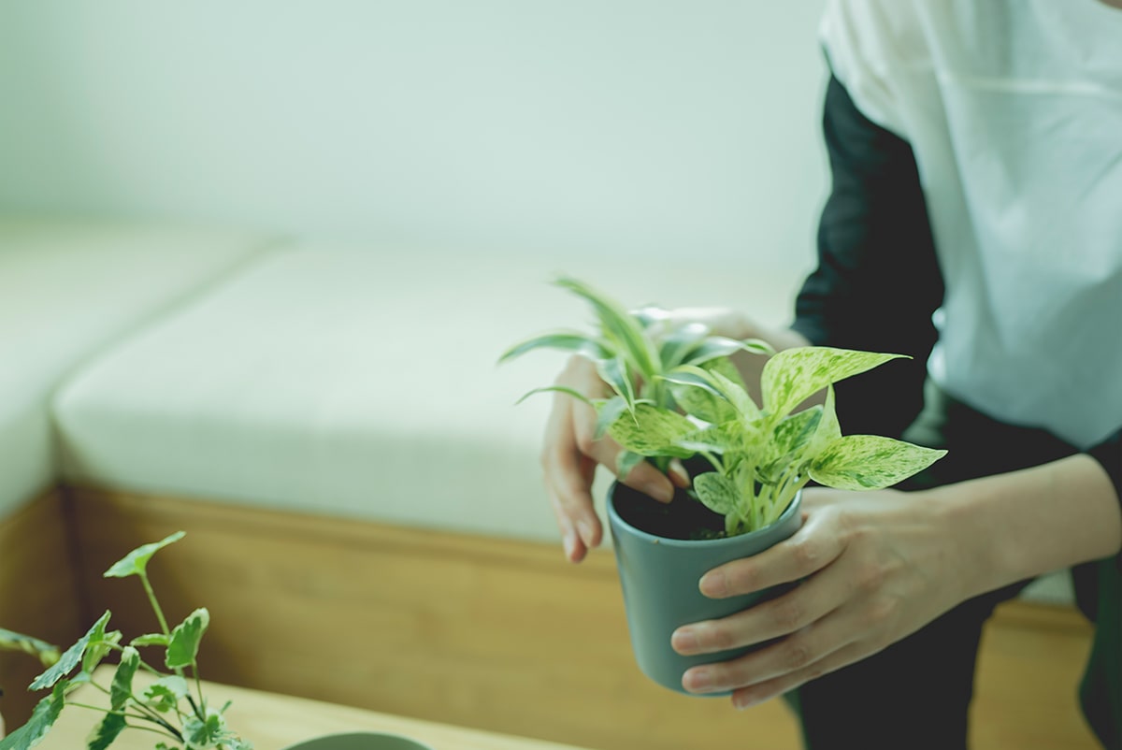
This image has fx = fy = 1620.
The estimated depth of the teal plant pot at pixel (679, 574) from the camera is 0.98 m.
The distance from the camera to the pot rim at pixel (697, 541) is 0.96 m.
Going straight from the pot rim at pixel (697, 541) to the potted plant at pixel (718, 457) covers 0.08 m.
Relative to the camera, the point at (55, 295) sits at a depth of 1.94 m.
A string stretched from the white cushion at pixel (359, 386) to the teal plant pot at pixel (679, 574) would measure 0.75 m.
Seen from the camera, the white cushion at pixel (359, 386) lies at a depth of 1.66 m.
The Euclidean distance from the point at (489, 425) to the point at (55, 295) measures 0.66 m.
